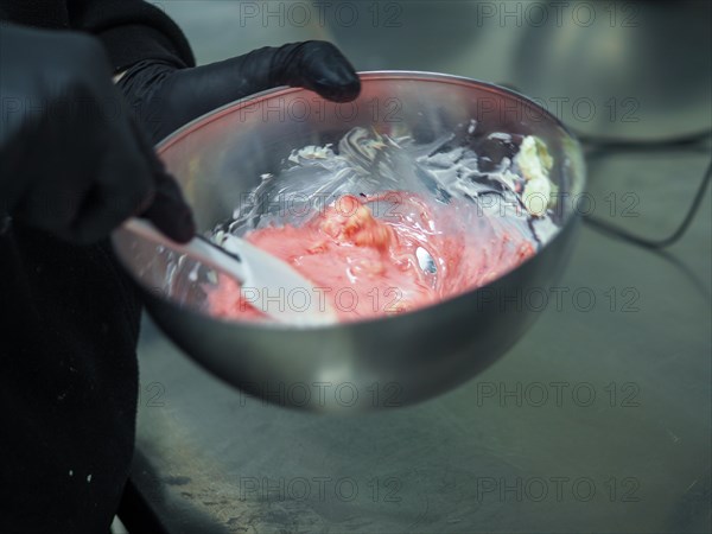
**what is distance of the white spatula to the camera
Roughly is fine. Don't use digits.**
five hundred eighty-seven millimetres

**Depth estimate for the black glove @ (231, 83), please. Roughly is fine. Don't use digits.**
seven hundred thirty-one millimetres

**The white spatula @ (252, 277) to the spot at (618, 309), how far? Roughly is fine. Don't use digits.**
four hundred twenty-six millimetres

**Which is at less depth: the stainless steel mixing bowl @ (374, 342) or the metal bowl rim?**
the stainless steel mixing bowl

